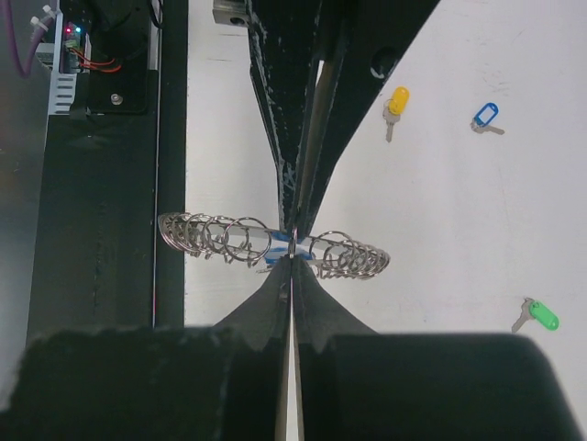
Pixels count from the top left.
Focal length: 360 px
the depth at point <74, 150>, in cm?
43.1cm
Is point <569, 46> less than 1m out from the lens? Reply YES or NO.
YES
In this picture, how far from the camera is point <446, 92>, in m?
0.532m
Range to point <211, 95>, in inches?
18.7in
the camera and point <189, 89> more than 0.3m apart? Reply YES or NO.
YES
